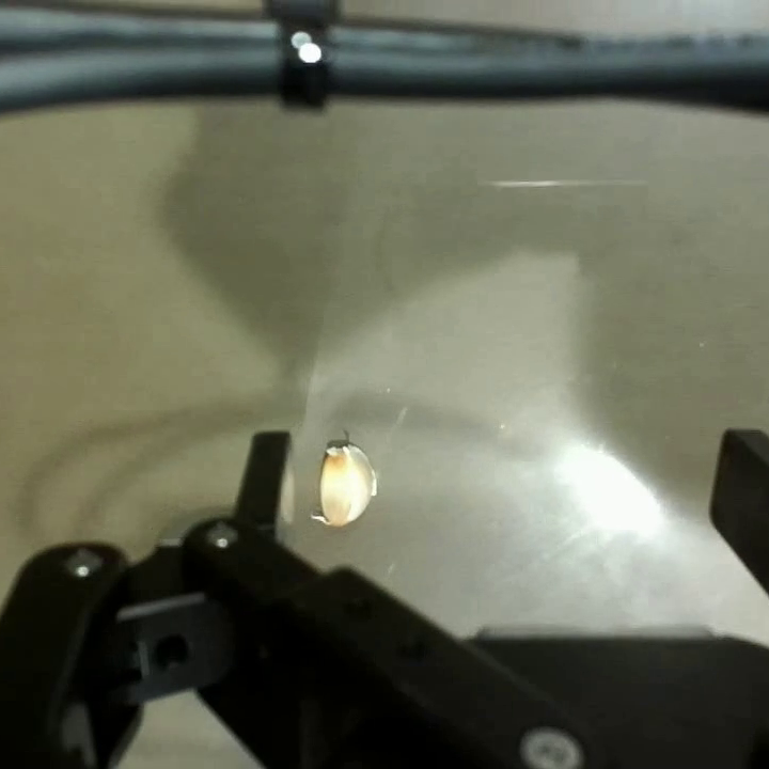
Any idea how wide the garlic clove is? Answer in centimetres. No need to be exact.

From the image, the width of the garlic clove is estimated at 2 cm.

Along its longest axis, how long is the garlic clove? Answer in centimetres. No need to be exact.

Measured end to end, the garlic clove is approximately 3 cm.

